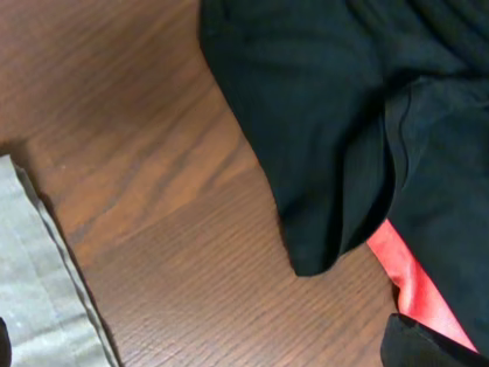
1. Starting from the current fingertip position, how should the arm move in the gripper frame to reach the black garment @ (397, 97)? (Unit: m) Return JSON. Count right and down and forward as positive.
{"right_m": 0.127, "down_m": -0.037, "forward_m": 0.173}
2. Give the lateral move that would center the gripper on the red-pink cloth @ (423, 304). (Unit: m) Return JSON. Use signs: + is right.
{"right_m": 0.152}
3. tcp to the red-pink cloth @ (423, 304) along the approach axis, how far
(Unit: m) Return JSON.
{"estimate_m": 0.130}
